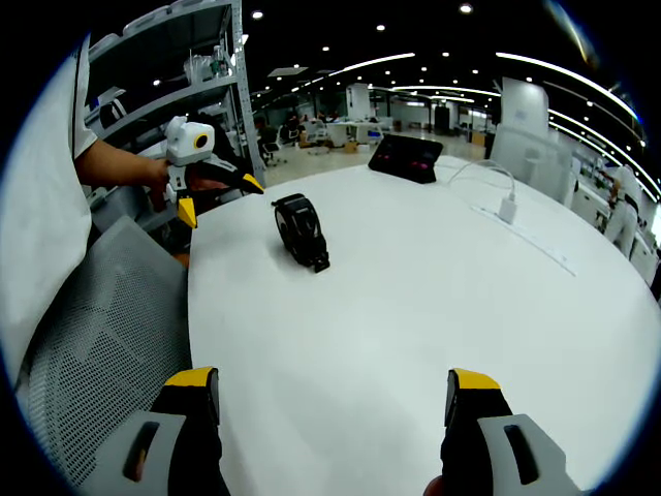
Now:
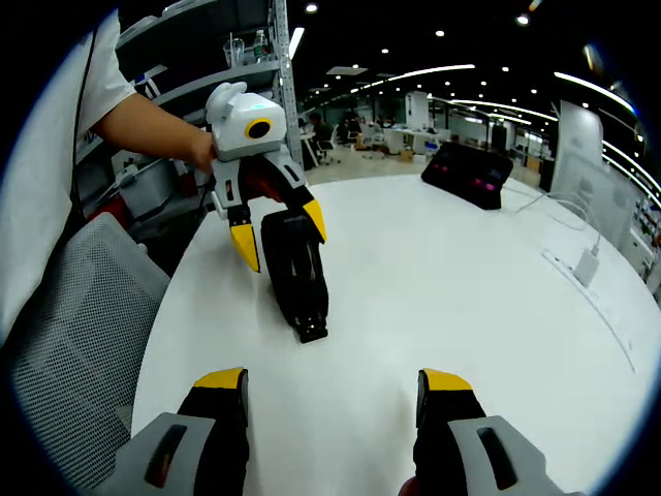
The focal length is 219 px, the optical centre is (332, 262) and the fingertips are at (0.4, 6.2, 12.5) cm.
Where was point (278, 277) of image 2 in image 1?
[290, 237]
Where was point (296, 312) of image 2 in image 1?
[308, 255]
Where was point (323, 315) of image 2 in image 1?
[325, 254]
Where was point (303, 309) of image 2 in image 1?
[313, 251]
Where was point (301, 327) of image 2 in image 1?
[313, 262]
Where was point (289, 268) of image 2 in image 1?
[296, 231]
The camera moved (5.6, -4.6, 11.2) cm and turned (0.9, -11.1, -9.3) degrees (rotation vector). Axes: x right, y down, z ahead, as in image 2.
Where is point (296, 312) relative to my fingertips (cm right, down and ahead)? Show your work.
Match in image 1: (308, 255)
Lens distortion: small
With the camera's turn undone = (308, 255) rotated by (-0.9, 11.1, 9.3) degrees = (352, 258)
Shift in x = 352 - 296 = 56 px
Pixels from centre = 352 - 332 = 20 px
Depth = (focal length × move right - pixels from centre × move ahead) / shift = (219 × 5.6 - 20 × 11.2) / 56 = (1226.4 - 224) / 56 = 1002.4 / 56 = 17.9 cm
Right of the camera = (x - centre x) × depth / focal length = (296 - 332) × 17.9 / 219 = -2.9 cm
Down from the camera = (y - centre y) × depth / focal length = (312 - 262) × 17.9 / 219 = 4.1 cm
From the fingertips = (right, down, depth) - fingertips = (-2.9, 4.1, 17.9) - (0.4, 6.2, 12.5) = (-3.3, -2.1, 5.4) cm
Between the fingers? no
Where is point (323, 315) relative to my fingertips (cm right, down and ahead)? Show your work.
Match in image 1: (325, 254)
Lens distortion: small
With the camera's turn undone = (325, 254) rotated by (-0.9, 11.1, 9.3) degrees = (369, 260)
Shift in y = 260 - 315 = -55 px
Pixels from centre = 260 - 262 = -2 px
Depth = (focal length × move down - pixels from centre × move ahead) / shift = (219 × (-4.6) - (-2) × 11.2) / (-55) = (-1007.4 - (-22.4)) / (-55) = -985 / (-55) = 17.9 cm
Right of the camera ≈ -0.8 cm
Down from the camera ≈ 4.5 cm
From the fingertips = (right, down, depth) - fingertips = (-0.8, 4.5, 17.9) - (0.4, 6.2, 12.5) = (-1.2, -1.7, 5.4) cm
Between the fingers? no
